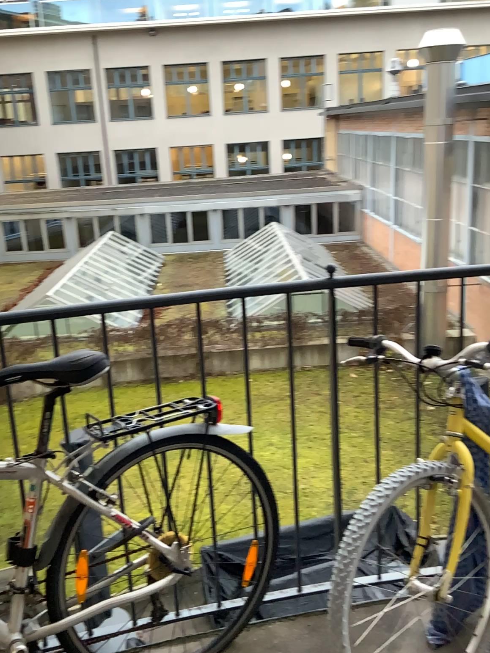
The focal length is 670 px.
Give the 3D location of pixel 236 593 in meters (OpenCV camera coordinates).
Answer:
(-0.03, 0.77, 1.95)

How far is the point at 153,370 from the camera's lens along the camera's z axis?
1826mm

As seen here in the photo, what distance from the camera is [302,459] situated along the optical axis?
2.02 meters

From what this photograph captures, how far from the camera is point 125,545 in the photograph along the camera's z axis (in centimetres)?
182

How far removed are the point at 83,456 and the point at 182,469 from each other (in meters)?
0.35

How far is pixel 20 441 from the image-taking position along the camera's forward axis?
5.24ft

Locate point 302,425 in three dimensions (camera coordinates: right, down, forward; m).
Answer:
(0.17, 0.29, 2.00)

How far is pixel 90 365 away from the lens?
5.25ft

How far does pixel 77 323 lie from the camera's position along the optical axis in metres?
1.76

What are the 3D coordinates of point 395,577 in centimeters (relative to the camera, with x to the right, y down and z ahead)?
(44, 74, 201)

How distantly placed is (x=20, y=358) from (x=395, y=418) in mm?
1102

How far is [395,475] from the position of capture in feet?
5.64

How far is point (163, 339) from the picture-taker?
183 cm

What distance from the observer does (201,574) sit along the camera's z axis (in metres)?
1.94
